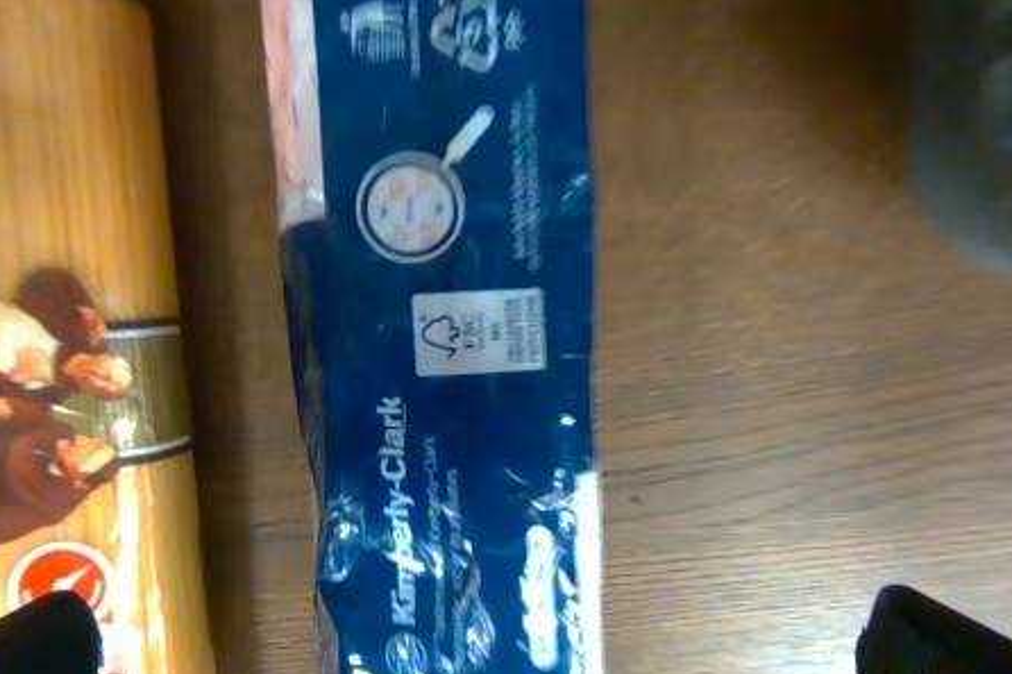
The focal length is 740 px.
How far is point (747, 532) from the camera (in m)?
0.215
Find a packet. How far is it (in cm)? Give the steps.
Position in the image: (425, 51)
Edge pixels: (295, 373), (587, 363)
Apparent size = √((587 - 295)² + (373 - 363)²) = 292 px
Physical size ≈ 5.0 cm
Distance from the camera = focal length · physical size / apparent size = 740 · 5.0 / 292 = 12.7 cm
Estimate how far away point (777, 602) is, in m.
0.219
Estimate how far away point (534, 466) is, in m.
0.126
